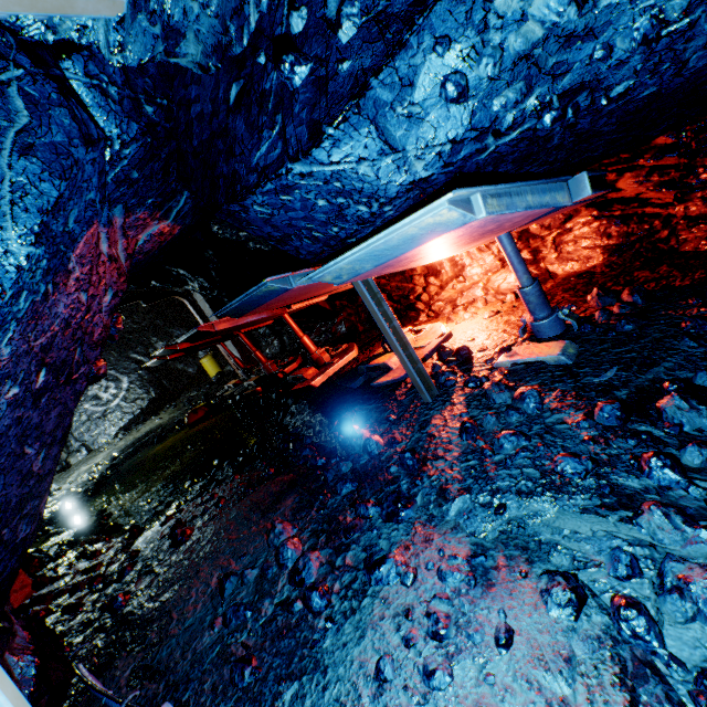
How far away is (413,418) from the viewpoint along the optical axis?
4.29 m

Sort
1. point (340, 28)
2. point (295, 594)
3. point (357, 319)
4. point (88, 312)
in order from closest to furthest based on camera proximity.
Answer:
1. point (340, 28)
2. point (88, 312)
3. point (295, 594)
4. point (357, 319)

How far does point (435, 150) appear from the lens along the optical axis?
6.23ft

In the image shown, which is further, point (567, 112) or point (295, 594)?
point (295, 594)

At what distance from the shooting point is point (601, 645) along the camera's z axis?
1.73m

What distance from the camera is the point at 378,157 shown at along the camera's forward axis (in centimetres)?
185

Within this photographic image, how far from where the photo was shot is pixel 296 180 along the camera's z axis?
200 cm

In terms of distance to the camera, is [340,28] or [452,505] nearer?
[340,28]

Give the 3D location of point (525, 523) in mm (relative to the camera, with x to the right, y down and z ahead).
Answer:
(1219, 1203, 2508)

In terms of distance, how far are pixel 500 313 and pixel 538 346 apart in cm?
195

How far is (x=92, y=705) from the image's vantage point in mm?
2832

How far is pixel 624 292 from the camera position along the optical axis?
4137mm

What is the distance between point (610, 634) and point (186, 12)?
375 cm

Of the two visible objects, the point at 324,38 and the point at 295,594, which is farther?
the point at 295,594

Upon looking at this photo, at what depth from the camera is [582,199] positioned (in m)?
3.26

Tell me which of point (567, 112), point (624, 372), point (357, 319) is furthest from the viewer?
point (357, 319)

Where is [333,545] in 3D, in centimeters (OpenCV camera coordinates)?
(-18, 171, 316)

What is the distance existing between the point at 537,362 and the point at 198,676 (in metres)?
4.16

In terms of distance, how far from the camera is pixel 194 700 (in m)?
2.42

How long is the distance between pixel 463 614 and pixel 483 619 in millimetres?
119

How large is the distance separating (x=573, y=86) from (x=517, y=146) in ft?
1.22

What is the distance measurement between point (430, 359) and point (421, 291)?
9.54 ft

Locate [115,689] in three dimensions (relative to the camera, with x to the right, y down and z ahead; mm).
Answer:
(-1927, 2723, 2861)
